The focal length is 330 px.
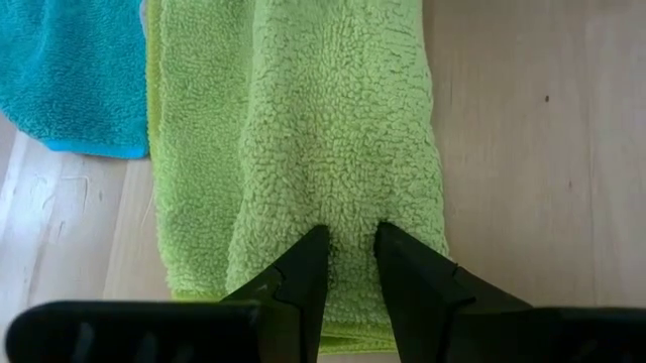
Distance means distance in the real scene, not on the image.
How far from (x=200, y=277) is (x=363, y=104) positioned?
0.270 ft

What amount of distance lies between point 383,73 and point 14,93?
0.606 ft

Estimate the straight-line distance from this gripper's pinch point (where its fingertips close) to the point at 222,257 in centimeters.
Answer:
4.8

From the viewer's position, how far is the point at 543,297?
3.48 inches

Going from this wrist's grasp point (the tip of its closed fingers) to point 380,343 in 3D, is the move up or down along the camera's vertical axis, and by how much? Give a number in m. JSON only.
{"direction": "down", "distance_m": 0.030}

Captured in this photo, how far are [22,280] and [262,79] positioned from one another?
0.493 ft

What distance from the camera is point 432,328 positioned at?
0.065 meters

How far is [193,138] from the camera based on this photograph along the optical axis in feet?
0.418

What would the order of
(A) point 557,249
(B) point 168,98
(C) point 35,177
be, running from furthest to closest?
(C) point 35,177, (B) point 168,98, (A) point 557,249

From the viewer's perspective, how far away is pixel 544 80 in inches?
3.80

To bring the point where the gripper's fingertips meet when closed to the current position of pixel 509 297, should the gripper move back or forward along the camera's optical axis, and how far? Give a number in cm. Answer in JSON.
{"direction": "back", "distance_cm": 5.0}

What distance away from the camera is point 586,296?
0.085m

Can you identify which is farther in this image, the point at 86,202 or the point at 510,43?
the point at 86,202

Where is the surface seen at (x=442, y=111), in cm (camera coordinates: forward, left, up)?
(10.3, -3.7, 2.3)

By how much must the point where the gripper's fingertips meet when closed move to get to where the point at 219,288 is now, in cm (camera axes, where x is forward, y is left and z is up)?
(0.6, 4.8, -1.8)

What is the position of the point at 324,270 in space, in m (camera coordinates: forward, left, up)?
(0.084, 0.000, -0.022)

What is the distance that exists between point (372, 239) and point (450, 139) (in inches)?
1.55

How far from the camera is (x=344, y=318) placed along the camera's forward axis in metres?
0.100

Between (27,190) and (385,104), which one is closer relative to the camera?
(385,104)

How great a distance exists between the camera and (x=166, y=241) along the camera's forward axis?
0.386 feet

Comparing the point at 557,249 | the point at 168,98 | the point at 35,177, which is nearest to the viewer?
the point at 557,249

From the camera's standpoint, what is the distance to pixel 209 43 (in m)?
0.134

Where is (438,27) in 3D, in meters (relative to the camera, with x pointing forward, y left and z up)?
(0.109, -0.038, 0.053)

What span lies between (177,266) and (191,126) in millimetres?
54

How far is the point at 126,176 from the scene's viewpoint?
141 millimetres

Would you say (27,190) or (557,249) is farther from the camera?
(27,190)

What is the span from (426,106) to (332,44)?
39 millimetres
